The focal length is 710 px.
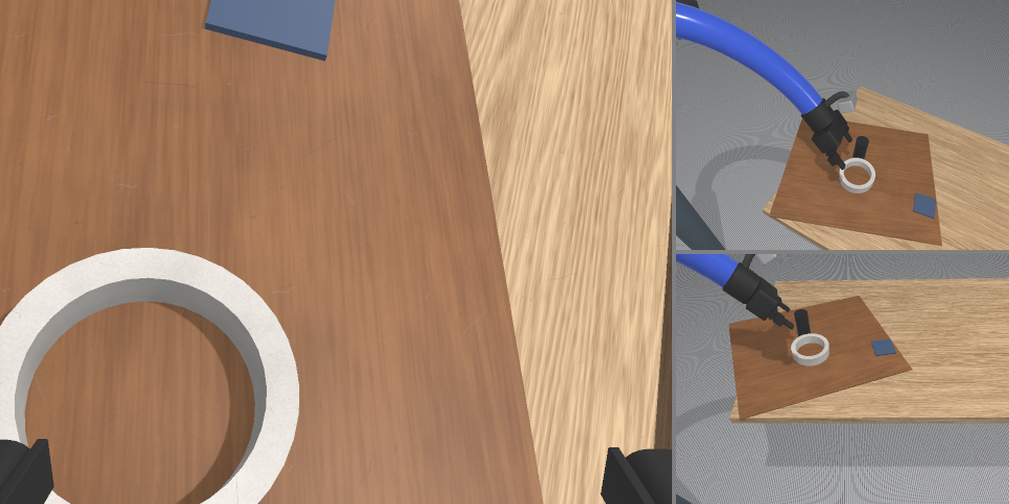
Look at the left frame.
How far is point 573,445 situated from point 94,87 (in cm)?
24.0

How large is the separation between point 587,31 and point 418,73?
0.365 feet

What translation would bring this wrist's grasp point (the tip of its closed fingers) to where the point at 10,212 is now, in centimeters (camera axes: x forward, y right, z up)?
(14.3, -11.6, 4.9)

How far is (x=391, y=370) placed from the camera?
0.27 meters

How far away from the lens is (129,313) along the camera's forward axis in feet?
0.84

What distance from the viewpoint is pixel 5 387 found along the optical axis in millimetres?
212

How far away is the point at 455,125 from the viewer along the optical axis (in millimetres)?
327

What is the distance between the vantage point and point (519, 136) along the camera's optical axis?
339 mm

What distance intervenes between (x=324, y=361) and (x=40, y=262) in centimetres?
10.9

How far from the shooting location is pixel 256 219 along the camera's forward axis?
0.927 feet

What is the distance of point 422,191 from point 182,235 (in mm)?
105

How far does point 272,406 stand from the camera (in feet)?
0.76

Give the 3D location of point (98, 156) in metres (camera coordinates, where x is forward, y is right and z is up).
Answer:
(0.275, -0.092, 0.037)

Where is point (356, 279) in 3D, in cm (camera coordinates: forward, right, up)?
(28.4, 0.8, -1.1)

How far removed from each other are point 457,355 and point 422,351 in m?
0.01

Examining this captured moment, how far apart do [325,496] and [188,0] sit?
217mm

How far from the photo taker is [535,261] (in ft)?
1.03

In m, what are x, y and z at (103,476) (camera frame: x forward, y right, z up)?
(0.232, -0.076, -0.073)

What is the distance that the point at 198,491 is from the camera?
0.781 feet
